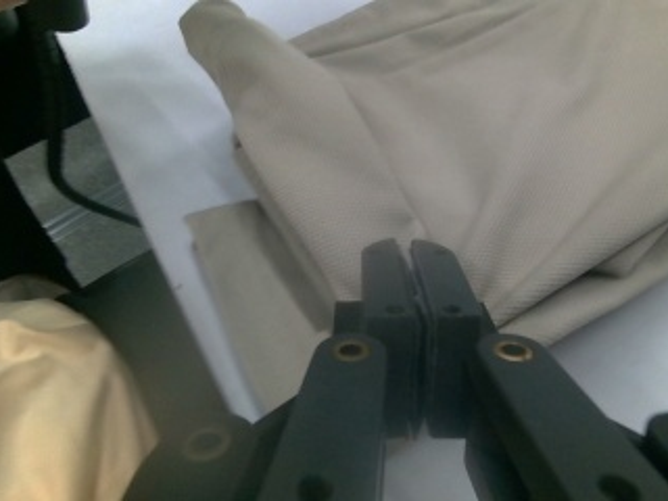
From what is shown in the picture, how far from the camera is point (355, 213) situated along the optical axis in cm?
13.4

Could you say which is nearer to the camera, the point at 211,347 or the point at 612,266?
the point at 612,266

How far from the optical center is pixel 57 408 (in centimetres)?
21.7

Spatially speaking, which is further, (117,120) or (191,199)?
(117,120)

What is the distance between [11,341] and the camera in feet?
0.80

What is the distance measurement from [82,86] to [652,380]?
322 millimetres

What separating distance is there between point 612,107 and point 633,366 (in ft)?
0.33

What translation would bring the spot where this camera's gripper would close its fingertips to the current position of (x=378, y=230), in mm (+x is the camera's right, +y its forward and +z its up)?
(-3, 19, 14)

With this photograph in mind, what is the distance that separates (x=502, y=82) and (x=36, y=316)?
27.6 cm

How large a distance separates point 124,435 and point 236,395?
122 mm

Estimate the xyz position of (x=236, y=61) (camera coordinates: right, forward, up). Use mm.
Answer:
(-37, 177, 73)

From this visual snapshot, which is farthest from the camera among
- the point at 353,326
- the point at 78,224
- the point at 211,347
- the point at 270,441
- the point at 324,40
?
the point at 78,224

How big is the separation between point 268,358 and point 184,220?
0.298 ft

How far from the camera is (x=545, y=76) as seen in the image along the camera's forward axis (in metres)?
0.19

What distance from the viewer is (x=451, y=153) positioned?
0.561ft

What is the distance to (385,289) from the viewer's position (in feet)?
0.28

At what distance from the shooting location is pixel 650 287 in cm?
12.5

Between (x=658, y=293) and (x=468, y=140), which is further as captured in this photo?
(x=468, y=140)

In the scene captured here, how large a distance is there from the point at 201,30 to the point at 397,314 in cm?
17.1

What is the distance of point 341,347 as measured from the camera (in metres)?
0.07

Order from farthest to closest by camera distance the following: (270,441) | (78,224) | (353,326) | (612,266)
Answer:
(78,224) → (612,266) → (353,326) → (270,441)

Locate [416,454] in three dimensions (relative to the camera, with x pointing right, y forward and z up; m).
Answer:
(0.022, 0.120, -0.055)

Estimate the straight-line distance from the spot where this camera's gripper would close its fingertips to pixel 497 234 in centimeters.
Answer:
4.5

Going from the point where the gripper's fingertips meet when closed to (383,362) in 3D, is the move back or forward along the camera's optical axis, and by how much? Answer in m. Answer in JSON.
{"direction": "back", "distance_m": 0.044}

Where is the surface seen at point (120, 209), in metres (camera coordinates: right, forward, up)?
(-0.542, 1.184, 0.103)

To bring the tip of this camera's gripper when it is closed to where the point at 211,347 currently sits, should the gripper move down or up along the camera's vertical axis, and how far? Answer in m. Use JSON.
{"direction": "down", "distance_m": 0.024}

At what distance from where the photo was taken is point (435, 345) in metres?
0.08
